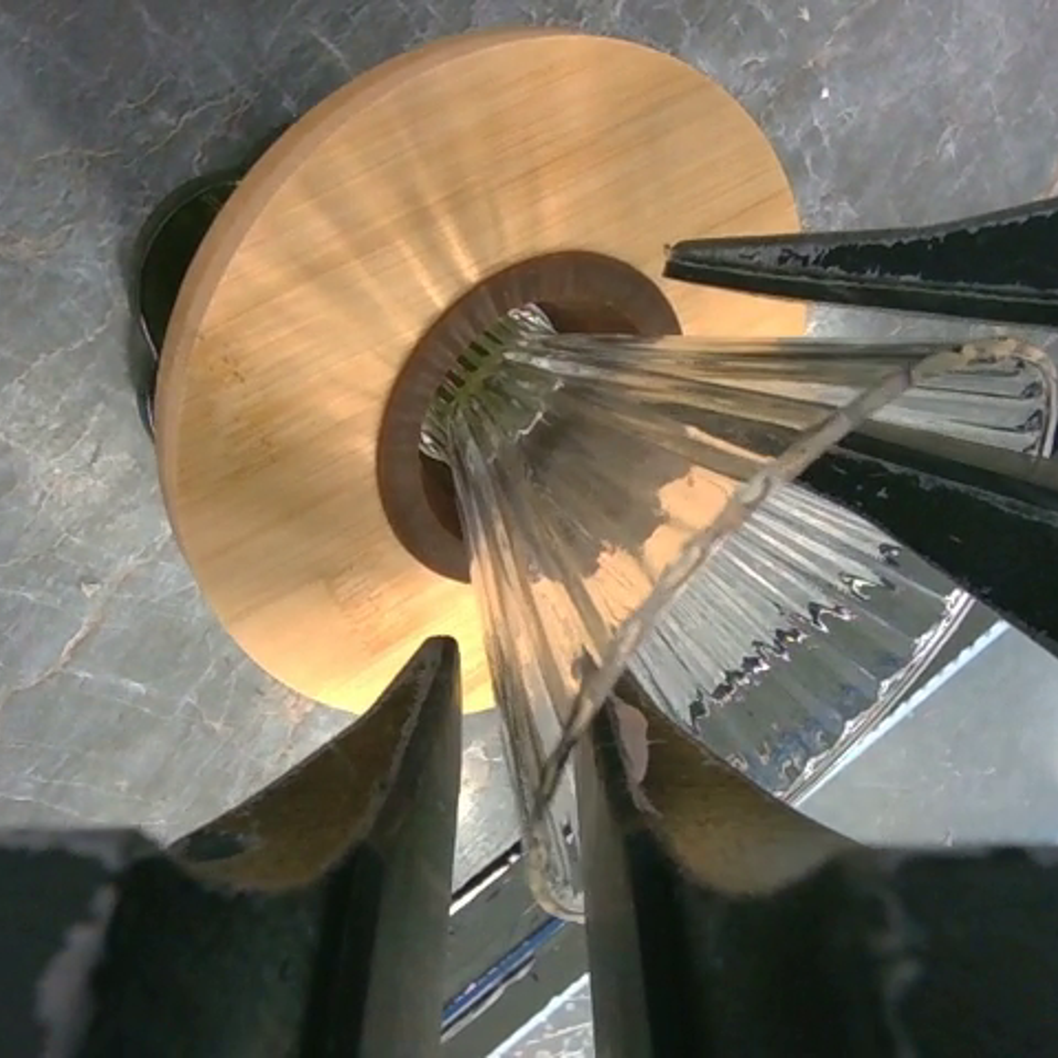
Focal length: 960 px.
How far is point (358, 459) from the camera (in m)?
0.14
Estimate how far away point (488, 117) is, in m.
0.12
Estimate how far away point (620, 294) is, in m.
0.15
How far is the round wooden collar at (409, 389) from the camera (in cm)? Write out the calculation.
Physical size ≈ 10.3 cm
Opposite edges: (221, 615), (681, 64)
Size in pixels = sqrt((681 - 221)^2 + (615 - 64)^2) = 718 px
Depth = focal length * physical size / size in pixels = 960 * 10.3 / 718 = 13.8 cm
